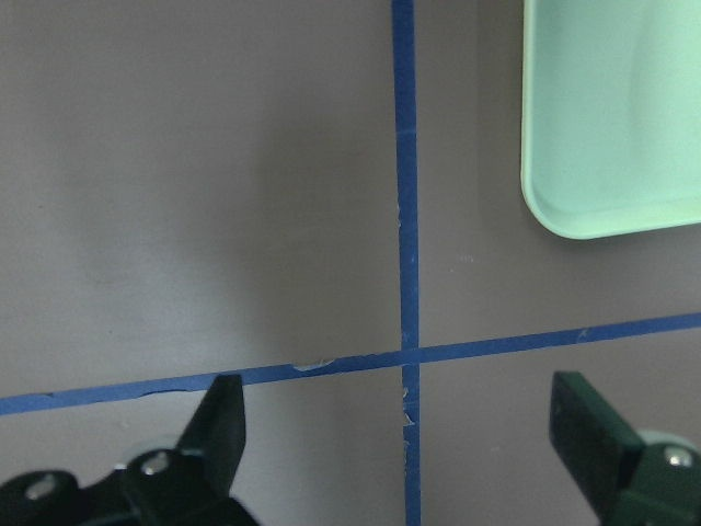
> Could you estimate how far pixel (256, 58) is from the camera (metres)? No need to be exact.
0.22 m
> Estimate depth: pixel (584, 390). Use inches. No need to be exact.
5 in
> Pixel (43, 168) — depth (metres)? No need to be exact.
0.23 m
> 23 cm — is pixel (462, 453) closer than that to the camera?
no
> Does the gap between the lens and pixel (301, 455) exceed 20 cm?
yes
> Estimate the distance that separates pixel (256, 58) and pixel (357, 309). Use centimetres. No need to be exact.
13 cm
